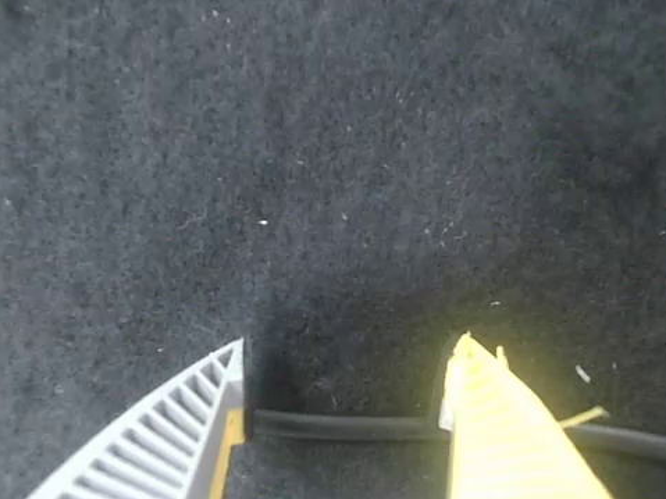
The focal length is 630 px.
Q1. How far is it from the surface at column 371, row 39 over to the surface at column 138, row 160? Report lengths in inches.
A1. 2.0 inches

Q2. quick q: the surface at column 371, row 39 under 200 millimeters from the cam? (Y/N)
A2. Y

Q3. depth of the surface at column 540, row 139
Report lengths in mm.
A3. 121 millimeters

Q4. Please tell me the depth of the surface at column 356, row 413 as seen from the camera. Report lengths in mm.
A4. 125 millimeters

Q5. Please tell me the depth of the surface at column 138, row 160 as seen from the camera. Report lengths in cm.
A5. 12.7 centimeters

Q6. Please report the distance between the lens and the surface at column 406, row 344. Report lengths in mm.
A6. 124 millimeters

